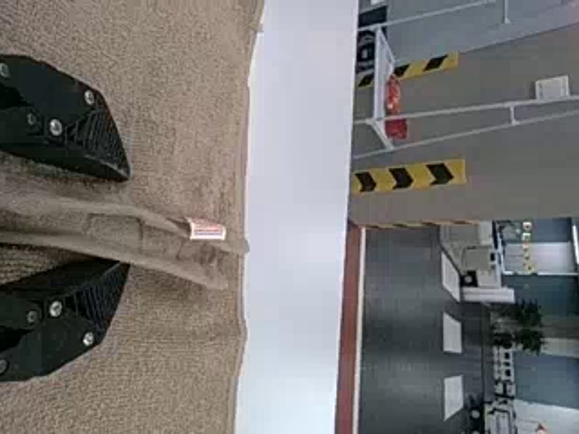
**Question:** Which is the closer of the two, pixel (447, 241) or pixel (464, 46)?
**Answer:** That's pixel (464, 46).

**Question:** How far away does pixel (540, 382) sit from the point where this was shot?
**Answer:** About 39.1ft.

**Question:** hey which is further back, pixel (415, 169) or pixel (116, 225)
**Answer:** Pixel (415, 169) lies farther out.

**Question:** Tell me the distance between the camera and pixel (152, 55).
**Answer:** About 0.7ft from the camera.

**Question:** what is distance of pixel (417, 315) to the camera
**Answer:** The depth is 14.9ft.

**Question:** Using depth, how far is pixel (417, 315) from pixel (152, 55)?
**Answer:** Just about 15.5ft.

